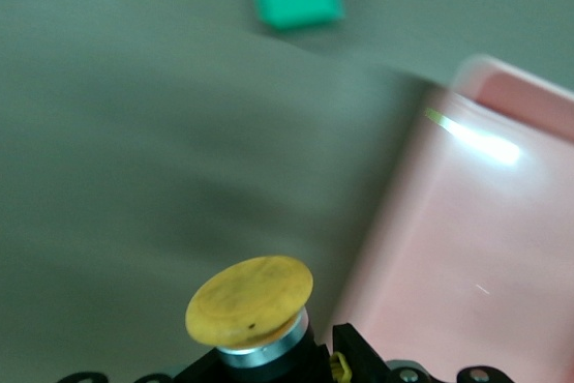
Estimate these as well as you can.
### Quick one: is the button under 3cm wide? Return a boolean.
False

### i need the depth for the button
Report lengths in centimetres.
Approximately 11.8cm.

